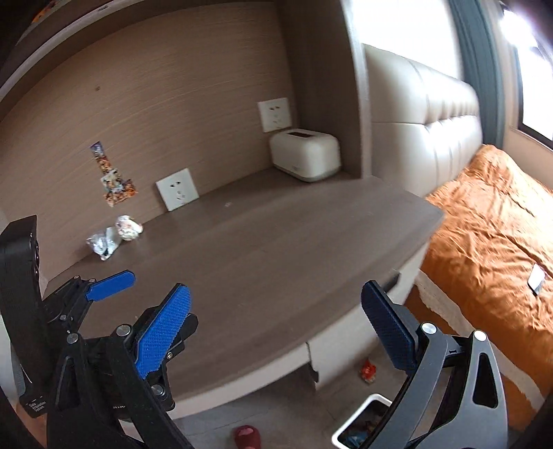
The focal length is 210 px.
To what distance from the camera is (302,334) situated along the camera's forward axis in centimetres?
20.5

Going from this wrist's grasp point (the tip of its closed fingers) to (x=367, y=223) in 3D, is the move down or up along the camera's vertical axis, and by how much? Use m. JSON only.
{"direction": "up", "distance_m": 0.042}

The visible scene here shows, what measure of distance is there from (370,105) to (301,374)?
107.6cm

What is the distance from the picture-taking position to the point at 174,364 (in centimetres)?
18.8

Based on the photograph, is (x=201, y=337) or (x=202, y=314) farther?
(x=202, y=314)

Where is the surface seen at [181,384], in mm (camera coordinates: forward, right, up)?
(167, -102, -172)

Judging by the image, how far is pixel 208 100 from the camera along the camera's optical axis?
41.4 centimetres

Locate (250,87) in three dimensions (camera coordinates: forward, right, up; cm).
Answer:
(44.1, -6.2, 34.7)

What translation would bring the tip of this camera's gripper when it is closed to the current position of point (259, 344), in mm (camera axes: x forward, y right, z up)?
(73, -18, -89)

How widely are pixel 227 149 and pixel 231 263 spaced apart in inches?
12.49

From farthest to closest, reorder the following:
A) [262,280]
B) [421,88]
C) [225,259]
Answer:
[421,88]
[225,259]
[262,280]

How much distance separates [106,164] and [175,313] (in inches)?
18.59

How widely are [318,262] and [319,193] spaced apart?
0.19 metres

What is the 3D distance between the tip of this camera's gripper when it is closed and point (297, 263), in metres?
0.16

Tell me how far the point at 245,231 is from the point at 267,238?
0.05 metres

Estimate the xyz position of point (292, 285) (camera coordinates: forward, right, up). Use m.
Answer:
(0.259, 0.022, -0.073)

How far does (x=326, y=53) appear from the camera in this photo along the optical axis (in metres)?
0.33

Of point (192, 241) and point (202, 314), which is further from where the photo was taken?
point (192, 241)

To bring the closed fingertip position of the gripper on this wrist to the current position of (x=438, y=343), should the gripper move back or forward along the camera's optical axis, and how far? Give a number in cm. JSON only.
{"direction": "back", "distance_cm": 7.6}

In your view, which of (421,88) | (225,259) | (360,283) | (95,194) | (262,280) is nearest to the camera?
(360,283)

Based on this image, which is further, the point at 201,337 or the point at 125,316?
the point at 125,316

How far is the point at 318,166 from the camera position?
0.44m

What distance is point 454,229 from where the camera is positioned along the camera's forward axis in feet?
1.92

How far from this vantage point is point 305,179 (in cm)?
46.0

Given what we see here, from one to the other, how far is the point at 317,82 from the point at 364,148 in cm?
19.3

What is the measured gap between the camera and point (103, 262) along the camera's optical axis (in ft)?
1.22

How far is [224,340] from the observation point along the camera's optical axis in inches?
8.31
